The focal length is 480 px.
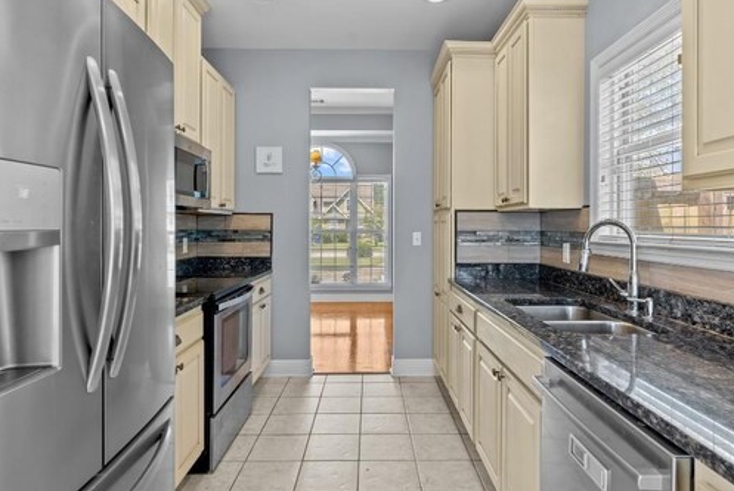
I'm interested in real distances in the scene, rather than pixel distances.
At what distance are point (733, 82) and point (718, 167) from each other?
0.67 ft

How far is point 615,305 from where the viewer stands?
2115 millimetres

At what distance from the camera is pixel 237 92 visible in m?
4.07

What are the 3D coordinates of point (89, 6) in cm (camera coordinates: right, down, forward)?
(-58, -50, 99)

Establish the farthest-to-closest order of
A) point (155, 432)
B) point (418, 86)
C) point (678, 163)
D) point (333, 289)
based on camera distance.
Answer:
point (333, 289) → point (418, 86) → point (678, 163) → point (155, 432)

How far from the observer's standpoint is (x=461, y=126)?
10.8ft

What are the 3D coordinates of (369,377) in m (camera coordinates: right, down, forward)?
(0.03, 1.11, 4.05)

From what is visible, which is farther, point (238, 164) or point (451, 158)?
point (238, 164)

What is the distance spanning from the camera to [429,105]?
406 cm

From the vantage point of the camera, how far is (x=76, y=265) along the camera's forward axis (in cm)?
95

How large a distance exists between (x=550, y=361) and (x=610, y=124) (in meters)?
1.52

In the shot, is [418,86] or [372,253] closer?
[418,86]

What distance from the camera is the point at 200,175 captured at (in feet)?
9.39

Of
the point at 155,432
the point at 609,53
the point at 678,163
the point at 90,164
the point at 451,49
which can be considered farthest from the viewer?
the point at 451,49

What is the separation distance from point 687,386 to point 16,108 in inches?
56.5

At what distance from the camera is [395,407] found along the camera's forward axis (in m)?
3.40

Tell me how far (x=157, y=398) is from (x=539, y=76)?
7.81 ft

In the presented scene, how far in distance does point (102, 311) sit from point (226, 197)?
290 centimetres

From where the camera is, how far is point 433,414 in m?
3.26

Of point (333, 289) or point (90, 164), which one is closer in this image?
point (90, 164)

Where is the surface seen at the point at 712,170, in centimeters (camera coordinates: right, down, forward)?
(88, -19, 119)

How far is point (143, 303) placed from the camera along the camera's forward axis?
4.17 ft

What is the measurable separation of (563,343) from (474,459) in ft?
4.81
